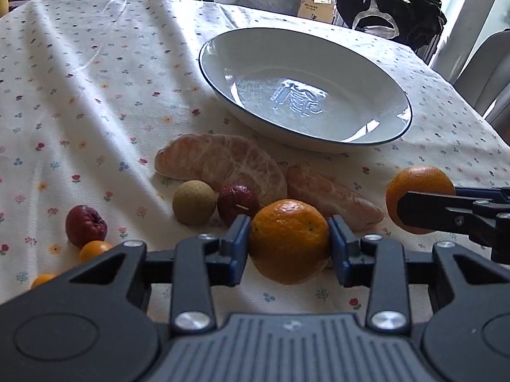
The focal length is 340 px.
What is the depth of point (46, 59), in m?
0.269
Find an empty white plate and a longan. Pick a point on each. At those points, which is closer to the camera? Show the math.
Empty white plate: at (250, 55), depth: about 34.9 cm
Longan: at (194, 203), depth: about 18.8 cm
Depths: 18.8 < 34.9
Closer to the camera: longan
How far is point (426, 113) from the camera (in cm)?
39.8
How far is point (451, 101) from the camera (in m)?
0.462
